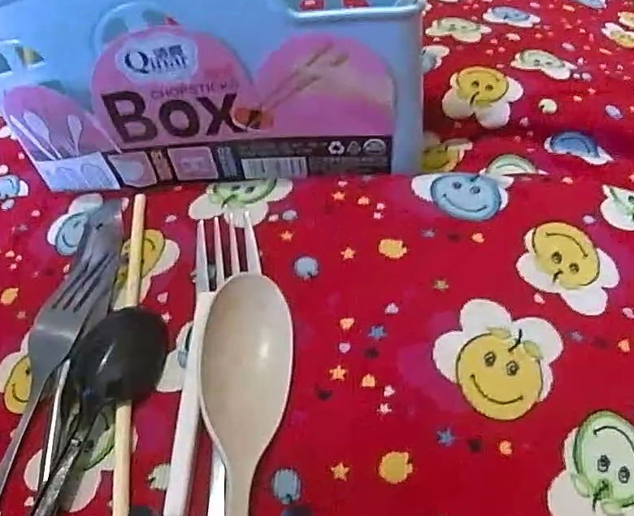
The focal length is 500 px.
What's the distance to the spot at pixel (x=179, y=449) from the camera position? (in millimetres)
Roughly 128mm.
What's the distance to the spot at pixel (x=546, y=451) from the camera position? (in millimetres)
Roughly 118mm.
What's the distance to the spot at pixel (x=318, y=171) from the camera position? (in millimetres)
Roughly 207mm.
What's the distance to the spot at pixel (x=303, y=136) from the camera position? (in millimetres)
Roughly 195mm.
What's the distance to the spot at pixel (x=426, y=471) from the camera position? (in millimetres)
Roughly 120mm.
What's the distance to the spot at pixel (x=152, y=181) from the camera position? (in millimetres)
Roughly 215mm.
